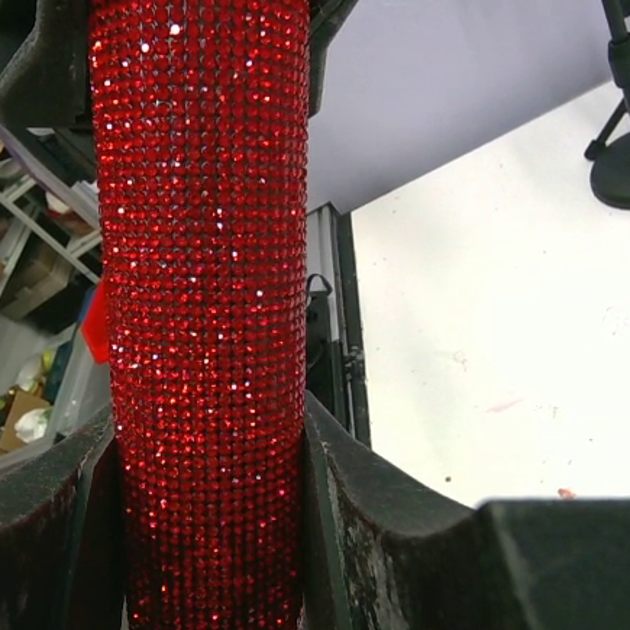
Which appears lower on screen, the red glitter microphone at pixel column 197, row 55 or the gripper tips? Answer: the gripper tips
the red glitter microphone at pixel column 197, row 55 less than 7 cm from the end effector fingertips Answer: nope
